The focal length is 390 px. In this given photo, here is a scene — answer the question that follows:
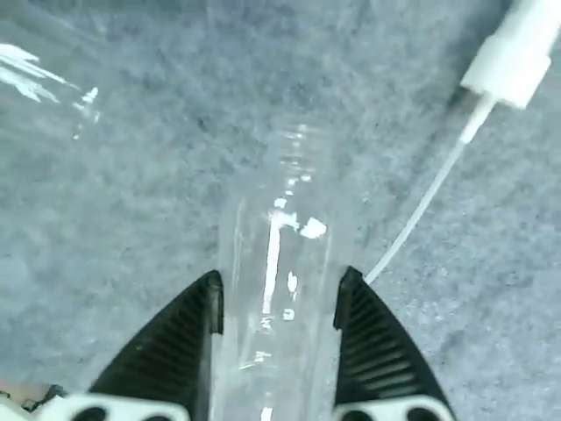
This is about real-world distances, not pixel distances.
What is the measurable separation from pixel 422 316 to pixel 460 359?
0.034 metres

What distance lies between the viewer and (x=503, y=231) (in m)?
0.172

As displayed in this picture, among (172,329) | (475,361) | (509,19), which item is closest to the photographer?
(172,329)

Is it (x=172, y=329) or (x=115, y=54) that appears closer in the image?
(x=172, y=329)

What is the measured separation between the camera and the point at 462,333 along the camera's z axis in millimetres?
194

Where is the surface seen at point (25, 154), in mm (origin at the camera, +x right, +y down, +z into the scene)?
(-108, -23, 162)

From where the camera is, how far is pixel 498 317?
0.621 ft

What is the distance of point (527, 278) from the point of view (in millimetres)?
181

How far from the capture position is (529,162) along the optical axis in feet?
0.523

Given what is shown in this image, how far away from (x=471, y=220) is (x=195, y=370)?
133 millimetres

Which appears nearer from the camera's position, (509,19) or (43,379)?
(509,19)

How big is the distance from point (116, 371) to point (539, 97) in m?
0.165

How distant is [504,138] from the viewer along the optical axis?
0.511 feet

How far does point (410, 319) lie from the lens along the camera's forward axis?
0.630 feet

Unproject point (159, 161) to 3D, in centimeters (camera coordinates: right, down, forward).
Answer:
(-5.4, -2.0, 16.2)

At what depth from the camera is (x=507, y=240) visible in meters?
0.173

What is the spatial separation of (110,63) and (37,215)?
76 mm

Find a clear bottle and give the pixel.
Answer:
(280, 220)
